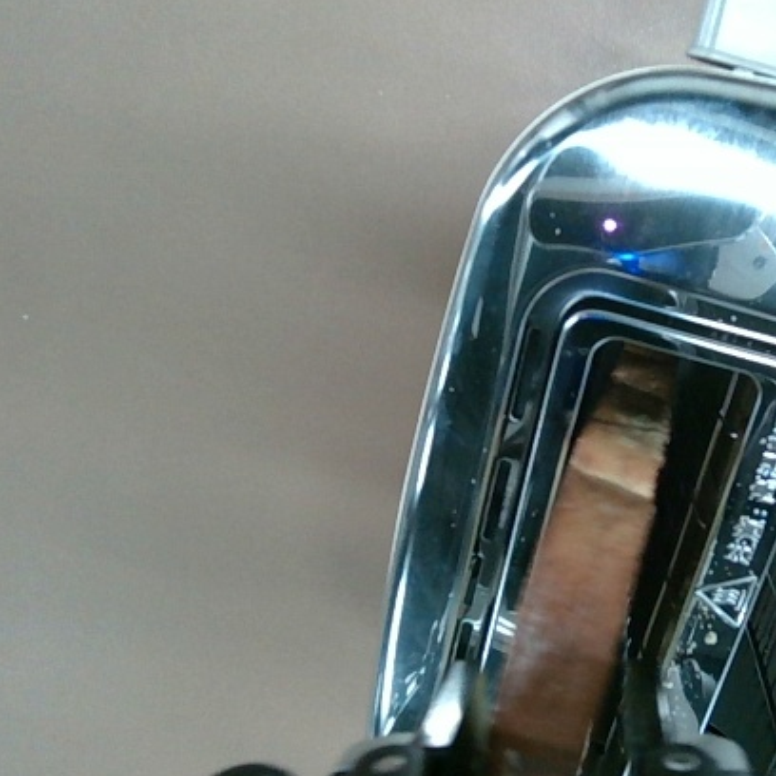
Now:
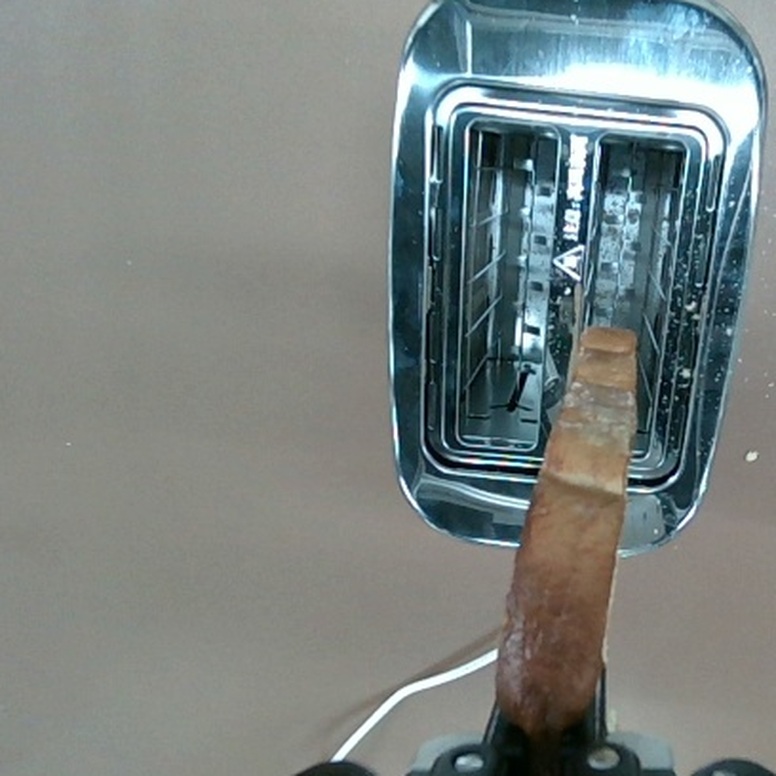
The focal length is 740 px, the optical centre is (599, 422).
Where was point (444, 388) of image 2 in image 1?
hidden
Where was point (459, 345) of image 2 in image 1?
hidden
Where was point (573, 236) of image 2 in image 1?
[742, 558]
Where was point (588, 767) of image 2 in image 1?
on the gripper
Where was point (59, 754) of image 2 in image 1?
out of view
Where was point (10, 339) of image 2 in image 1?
out of view
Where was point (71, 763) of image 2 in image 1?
out of view
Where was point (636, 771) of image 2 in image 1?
on the gripper
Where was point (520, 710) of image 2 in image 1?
on the gripper
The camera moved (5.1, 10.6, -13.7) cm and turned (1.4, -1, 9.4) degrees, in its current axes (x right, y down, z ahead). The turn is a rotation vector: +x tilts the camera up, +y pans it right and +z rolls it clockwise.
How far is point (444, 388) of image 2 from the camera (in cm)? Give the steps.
Match in image 1: hidden, so can't triangulate
Estimated depth ≈ 32.2 cm
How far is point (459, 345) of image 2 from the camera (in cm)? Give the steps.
Match in image 1: hidden, so can't triangulate
Estimated depth ≈ 31.7 cm
